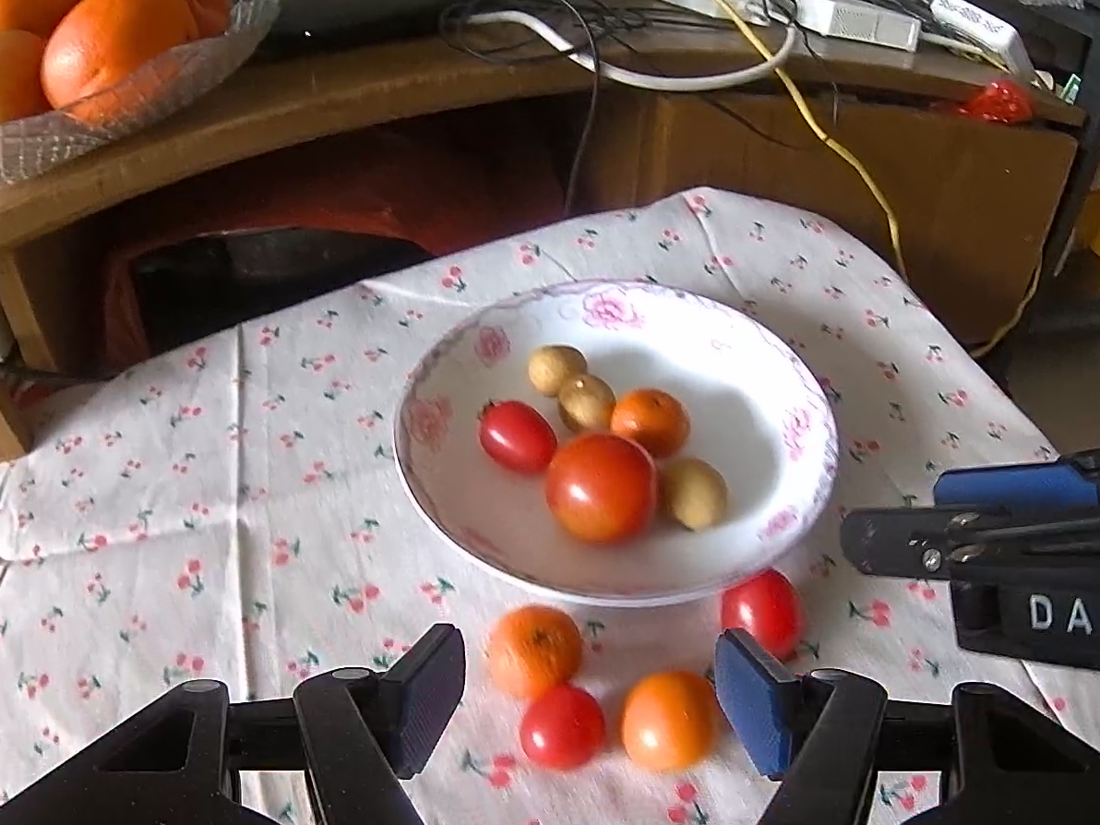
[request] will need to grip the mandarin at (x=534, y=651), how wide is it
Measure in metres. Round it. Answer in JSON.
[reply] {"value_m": 0.03}
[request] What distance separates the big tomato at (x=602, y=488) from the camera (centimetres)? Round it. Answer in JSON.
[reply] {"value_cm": 25}
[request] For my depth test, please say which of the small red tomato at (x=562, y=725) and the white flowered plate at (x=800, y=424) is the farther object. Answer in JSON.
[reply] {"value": "white flowered plate"}
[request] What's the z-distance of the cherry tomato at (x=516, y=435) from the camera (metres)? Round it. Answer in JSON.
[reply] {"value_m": 0.28}
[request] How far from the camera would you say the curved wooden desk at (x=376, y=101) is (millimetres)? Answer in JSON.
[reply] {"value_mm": 302}
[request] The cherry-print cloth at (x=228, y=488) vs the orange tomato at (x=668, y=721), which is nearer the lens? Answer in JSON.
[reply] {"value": "orange tomato"}
